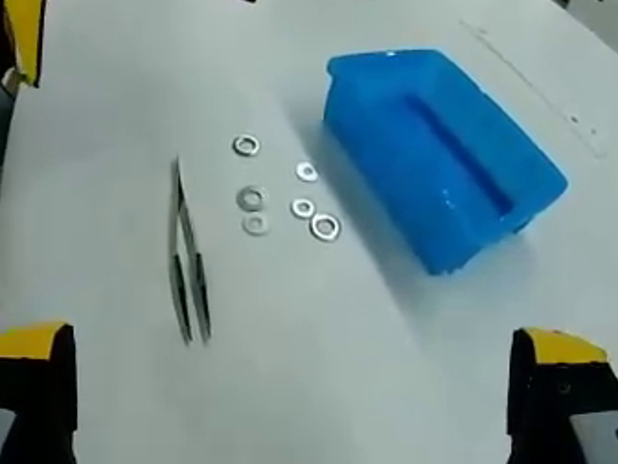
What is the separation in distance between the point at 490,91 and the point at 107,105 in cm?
39.4

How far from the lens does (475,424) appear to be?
0.189m

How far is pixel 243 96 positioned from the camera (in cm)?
29.9

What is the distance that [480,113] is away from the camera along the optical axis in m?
0.286

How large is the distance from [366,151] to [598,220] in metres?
0.254

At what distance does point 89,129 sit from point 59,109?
0.132ft

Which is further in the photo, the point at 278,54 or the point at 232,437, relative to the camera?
the point at 278,54

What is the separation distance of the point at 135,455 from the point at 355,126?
0.241m

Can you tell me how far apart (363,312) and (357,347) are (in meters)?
0.022

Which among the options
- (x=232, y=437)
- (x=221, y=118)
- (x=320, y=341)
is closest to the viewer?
(x=232, y=437)

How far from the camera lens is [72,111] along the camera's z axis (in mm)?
252

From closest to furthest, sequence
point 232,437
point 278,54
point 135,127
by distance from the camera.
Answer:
point 232,437 → point 135,127 → point 278,54

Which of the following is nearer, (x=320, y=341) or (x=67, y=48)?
(x=320, y=341)

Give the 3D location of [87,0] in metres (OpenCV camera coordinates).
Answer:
(-0.269, -0.264, 0.349)

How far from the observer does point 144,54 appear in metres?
0.307

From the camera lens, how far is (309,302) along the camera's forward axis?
215 mm

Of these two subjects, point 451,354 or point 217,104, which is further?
point 217,104

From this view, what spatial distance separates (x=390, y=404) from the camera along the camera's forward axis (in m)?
0.190

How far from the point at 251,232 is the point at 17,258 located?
146 mm

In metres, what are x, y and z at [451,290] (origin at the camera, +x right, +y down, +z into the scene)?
(0.090, 0.040, 0.236)

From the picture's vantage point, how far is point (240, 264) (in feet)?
0.717

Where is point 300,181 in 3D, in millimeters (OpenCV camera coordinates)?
(-6, -34, 261)

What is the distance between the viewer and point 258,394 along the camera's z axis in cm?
18.1
